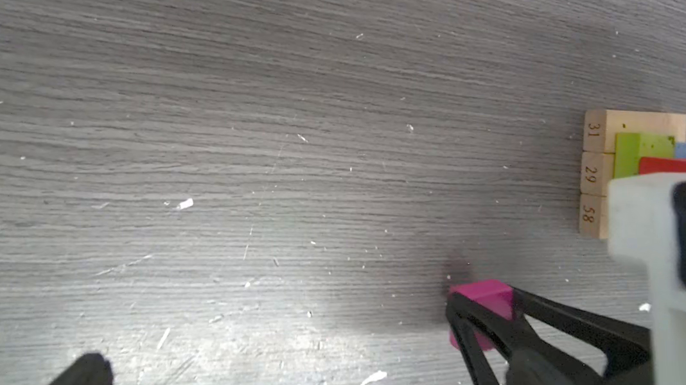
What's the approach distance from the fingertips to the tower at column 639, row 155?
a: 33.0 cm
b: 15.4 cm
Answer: b
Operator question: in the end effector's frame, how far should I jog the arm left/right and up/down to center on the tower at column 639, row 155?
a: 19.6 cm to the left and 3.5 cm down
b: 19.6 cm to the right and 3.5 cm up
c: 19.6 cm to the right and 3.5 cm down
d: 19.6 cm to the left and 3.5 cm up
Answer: c
